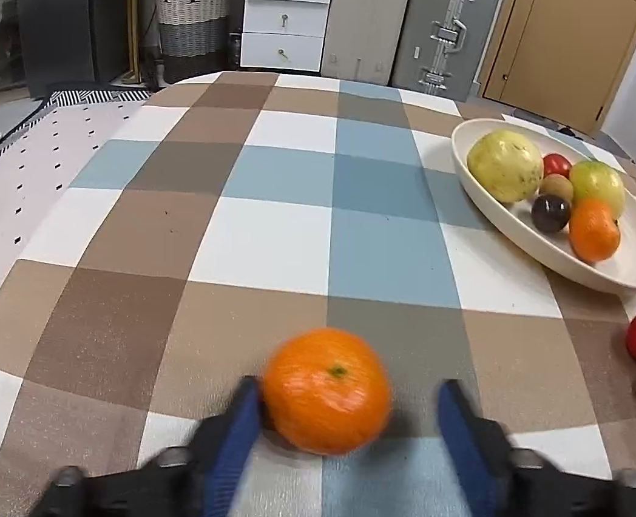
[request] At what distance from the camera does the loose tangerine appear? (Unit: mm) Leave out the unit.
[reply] 113
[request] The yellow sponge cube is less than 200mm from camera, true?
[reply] no yellow sponge cube in view
